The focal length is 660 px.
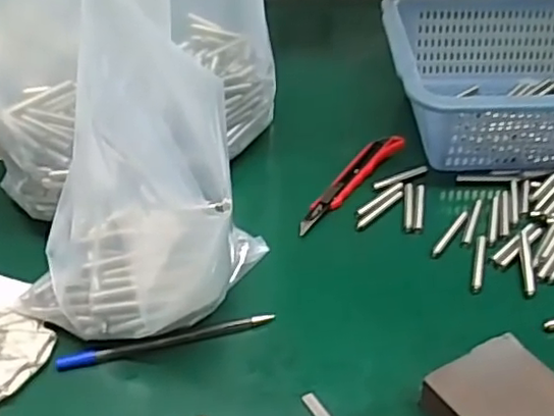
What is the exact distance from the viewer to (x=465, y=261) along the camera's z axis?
0.501m

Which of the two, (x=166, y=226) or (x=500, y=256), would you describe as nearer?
(x=166, y=226)

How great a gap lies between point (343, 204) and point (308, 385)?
0.184m

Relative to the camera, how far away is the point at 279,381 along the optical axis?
0.427 meters

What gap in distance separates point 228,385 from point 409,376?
0.117m

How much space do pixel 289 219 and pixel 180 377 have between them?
0.184 metres

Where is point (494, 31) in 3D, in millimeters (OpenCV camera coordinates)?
(241, -196, 708)

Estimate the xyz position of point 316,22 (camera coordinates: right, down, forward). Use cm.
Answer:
(6.4, -29.9, 105.3)

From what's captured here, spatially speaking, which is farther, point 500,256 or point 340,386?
point 500,256

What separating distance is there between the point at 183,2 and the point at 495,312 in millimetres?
402

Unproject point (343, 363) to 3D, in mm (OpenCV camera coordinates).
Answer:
(45, 103, 437)

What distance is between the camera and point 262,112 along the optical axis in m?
0.609

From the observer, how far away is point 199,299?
411 mm

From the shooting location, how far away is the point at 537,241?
0.509m

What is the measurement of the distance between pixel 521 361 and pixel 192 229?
21.3cm

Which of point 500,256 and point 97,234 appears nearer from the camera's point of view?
point 97,234

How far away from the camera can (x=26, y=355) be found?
0.436 meters

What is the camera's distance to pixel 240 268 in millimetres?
504

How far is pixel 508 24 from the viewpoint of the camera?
70.4cm

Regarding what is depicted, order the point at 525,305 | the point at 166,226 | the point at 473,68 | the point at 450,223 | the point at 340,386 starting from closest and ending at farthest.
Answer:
the point at 166,226, the point at 340,386, the point at 525,305, the point at 450,223, the point at 473,68

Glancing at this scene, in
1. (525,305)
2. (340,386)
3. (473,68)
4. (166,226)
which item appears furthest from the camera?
(473,68)

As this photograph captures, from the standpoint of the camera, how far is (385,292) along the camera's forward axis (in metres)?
0.485

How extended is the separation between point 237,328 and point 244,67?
0.239 m
